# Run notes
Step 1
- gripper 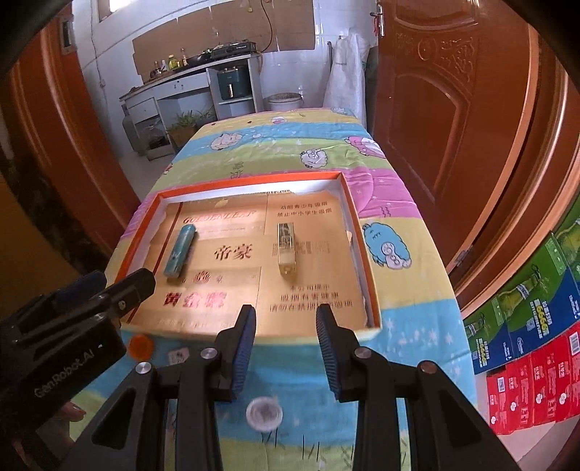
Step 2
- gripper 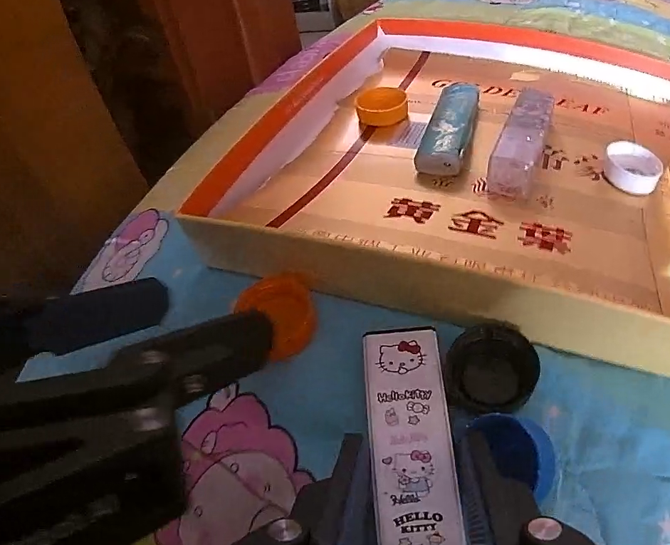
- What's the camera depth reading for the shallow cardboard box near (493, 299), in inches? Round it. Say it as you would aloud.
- Five inches
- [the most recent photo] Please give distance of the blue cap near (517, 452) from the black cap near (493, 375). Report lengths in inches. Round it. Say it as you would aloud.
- One inch
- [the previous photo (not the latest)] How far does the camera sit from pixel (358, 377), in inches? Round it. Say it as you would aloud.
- Three inches
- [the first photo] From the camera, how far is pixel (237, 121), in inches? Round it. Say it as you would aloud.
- Twenty-three inches
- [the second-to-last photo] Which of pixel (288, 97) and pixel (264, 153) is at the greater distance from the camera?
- Pixel (288, 97)
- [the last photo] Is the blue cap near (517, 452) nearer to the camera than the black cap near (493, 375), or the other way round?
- The blue cap
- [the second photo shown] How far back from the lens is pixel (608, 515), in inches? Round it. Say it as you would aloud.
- Four inches
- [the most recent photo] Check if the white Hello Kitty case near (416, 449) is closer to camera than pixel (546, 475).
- No
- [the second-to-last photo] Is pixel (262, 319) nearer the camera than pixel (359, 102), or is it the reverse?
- Pixel (262, 319)
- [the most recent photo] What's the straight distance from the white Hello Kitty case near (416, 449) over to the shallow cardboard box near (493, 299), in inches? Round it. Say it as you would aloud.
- Two inches
